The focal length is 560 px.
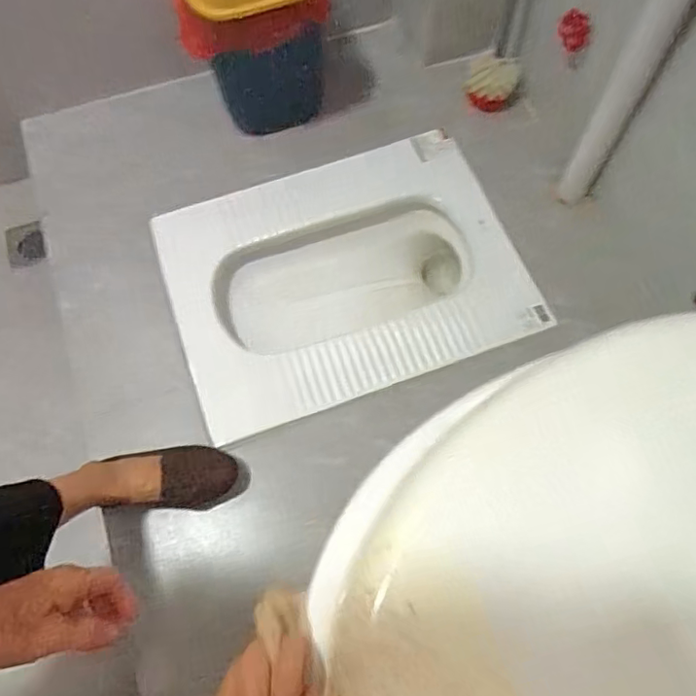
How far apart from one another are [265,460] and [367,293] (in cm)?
40.1

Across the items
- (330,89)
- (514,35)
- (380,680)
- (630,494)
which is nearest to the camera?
(380,680)

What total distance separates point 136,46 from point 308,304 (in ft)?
1.901

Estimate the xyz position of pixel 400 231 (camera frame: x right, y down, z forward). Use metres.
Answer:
(0.100, -0.224, 1.084)

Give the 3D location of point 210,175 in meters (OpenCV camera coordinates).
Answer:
(-0.276, -0.346, 1.126)

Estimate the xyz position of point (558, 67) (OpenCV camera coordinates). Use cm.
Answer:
(37.3, -49.7, 99.5)

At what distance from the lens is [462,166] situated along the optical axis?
105.1 cm

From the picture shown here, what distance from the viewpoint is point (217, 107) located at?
109.1 cm

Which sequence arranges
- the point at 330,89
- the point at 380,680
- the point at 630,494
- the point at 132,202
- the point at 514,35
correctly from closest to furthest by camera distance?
the point at 380,680 → the point at 630,494 → the point at 514,35 → the point at 132,202 → the point at 330,89

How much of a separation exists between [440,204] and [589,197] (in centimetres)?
26.5

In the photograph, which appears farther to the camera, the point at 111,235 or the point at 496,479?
the point at 111,235

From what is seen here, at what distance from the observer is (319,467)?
83.5cm

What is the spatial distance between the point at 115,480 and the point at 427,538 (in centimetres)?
51.3

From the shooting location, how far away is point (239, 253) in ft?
3.259

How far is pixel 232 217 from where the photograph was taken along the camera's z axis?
100.0 centimetres

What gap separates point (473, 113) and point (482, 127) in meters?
0.035

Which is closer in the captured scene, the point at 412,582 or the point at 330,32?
the point at 412,582

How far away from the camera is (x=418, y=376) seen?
891 mm

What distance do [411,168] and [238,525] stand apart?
70.6 centimetres

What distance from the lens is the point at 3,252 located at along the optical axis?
3.692 feet

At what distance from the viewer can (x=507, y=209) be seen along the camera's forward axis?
1.094 metres

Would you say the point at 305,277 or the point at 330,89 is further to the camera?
the point at 330,89

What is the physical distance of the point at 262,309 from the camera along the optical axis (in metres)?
1.043
